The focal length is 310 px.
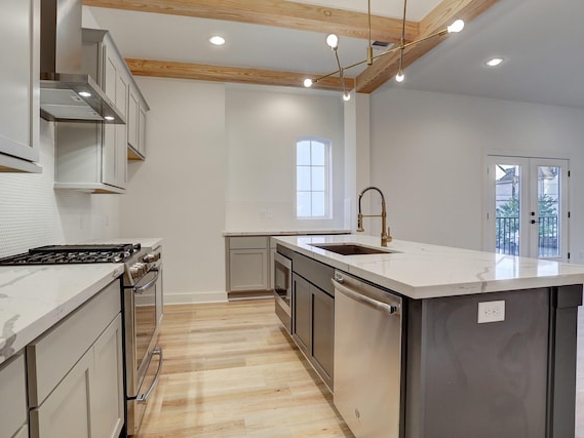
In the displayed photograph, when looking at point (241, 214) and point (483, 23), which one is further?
point (241, 214)

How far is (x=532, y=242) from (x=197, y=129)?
17.9ft

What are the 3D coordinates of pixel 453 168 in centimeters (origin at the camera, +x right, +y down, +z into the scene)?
(244, -77, 485)

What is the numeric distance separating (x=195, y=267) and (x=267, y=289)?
38.0 inches

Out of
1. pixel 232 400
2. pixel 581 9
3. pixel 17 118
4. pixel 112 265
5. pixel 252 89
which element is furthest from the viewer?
pixel 252 89

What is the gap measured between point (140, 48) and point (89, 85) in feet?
7.63

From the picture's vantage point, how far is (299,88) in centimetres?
443

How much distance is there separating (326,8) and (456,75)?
226 cm

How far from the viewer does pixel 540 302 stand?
1.23 m

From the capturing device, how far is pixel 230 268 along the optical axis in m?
3.97

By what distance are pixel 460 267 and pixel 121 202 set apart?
366 cm

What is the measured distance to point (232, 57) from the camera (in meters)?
3.63

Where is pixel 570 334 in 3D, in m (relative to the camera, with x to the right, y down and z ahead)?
(1.08, 0.45, 1.26)

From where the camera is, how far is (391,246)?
7.31ft

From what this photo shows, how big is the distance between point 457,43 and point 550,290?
307 cm

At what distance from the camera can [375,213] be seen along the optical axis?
4553 millimetres

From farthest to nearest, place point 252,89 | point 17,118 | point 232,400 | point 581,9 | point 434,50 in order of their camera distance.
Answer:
point 252,89 > point 434,50 > point 581,9 > point 232,400 > point 17,118

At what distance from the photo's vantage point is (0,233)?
154 centimetres

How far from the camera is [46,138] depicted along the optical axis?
6.60 feet

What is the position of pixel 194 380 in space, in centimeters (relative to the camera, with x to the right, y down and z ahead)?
(-68, 111, 214)

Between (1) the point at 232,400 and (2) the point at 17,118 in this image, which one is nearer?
(2) the point at 17,118

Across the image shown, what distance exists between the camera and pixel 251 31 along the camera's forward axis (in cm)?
309

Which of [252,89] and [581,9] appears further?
[252,89]
